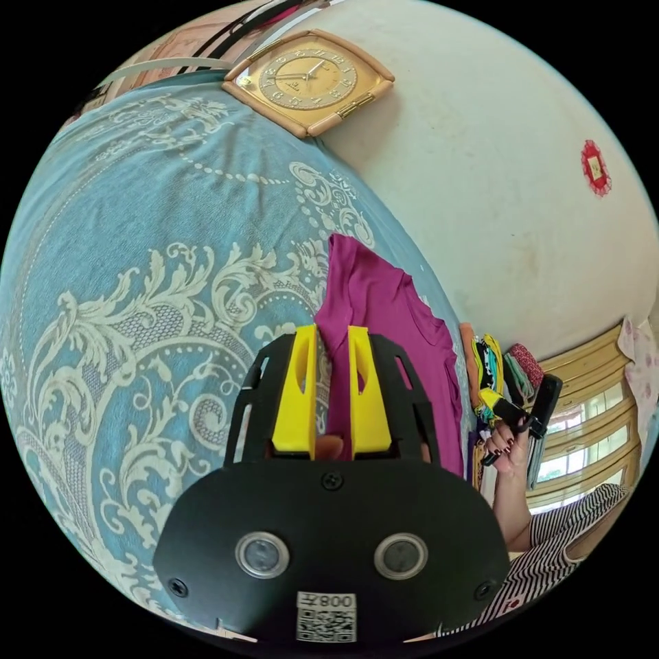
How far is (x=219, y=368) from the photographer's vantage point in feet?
0.489

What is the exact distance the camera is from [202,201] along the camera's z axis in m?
0.171

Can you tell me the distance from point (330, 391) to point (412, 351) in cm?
27.9

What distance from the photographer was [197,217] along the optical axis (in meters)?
0.164

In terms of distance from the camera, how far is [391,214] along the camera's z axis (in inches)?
27.39

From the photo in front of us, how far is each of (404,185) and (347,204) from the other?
1.377ft

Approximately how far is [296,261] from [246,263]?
7.7cm

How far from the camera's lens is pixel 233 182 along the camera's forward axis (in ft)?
0.682

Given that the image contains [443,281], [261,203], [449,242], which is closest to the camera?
[261,203]

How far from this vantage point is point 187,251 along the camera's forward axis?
0.495 ft

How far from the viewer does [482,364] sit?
0.870 meters

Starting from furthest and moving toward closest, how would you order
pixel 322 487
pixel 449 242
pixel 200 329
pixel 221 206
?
pixel 449 242 > pixel 221 206 > pixel 200 329 > pixel 322 487

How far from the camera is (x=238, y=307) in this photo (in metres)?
0.178

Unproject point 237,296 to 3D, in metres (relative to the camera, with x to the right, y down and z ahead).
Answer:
(-0.096, -0.040, 0.180)

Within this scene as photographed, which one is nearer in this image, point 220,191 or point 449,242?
point 220,191

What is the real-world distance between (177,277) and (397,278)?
1.489ft

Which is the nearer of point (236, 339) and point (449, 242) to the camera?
point (236, 339)

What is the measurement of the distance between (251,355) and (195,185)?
0.769 ft

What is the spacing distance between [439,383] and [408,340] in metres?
0.214

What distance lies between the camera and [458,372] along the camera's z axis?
0.749m

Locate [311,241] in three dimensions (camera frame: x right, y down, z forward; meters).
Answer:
(-0.034, -0.151, 0.290)

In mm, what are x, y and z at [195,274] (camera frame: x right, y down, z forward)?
(-131, -59, 154)

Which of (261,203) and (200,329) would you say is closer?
(200,329)
